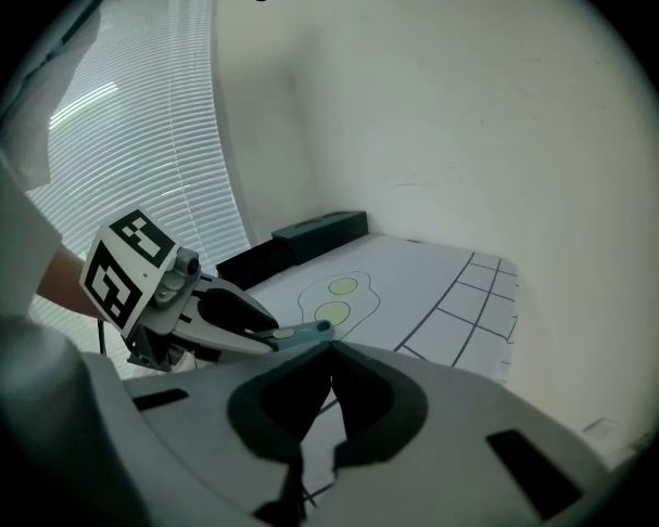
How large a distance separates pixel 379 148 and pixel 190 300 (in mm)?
439

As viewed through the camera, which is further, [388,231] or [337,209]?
[337,209]

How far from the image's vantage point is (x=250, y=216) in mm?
494

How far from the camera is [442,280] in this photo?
0.209 metres

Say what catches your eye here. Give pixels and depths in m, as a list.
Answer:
- knife [293, 335]: 0.166 m

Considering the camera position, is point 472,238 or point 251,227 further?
point 251,227

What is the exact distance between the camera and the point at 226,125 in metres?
0.373

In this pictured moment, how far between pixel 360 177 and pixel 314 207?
9.39 inches

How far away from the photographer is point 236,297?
179mm

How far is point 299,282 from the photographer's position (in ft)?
0.991

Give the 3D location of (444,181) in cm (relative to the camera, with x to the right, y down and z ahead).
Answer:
(21.4, -15.3, 24.9)

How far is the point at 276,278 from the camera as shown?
33.7cm

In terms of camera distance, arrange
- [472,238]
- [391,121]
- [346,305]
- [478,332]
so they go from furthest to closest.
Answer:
[391,121] > [472,238] > [346,305] > [478,332]

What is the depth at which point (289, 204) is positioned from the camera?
547mm

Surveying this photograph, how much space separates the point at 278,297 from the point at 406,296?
201mm

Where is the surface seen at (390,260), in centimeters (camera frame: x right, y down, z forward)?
(11.4, -0.5, 29.5)

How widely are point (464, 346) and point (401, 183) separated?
331mm

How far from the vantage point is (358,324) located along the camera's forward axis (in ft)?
0.596
